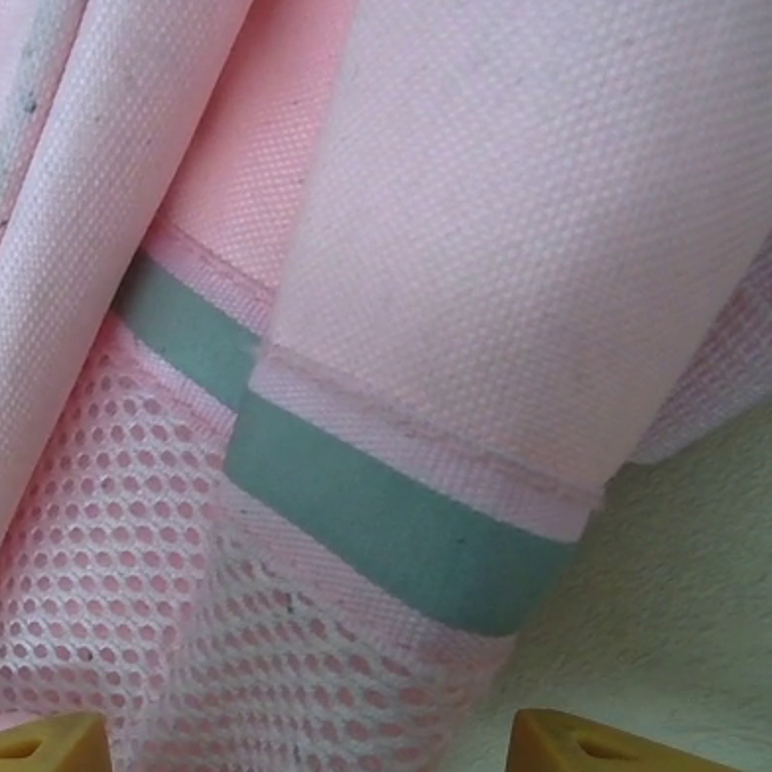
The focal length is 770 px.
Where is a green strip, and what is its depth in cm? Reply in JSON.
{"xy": [469, 570], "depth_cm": 7.0}
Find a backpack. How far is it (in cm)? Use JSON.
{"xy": [180, 369], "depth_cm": 9.2}
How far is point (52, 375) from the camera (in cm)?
9.3
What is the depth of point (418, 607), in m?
0.071
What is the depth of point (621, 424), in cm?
7.0
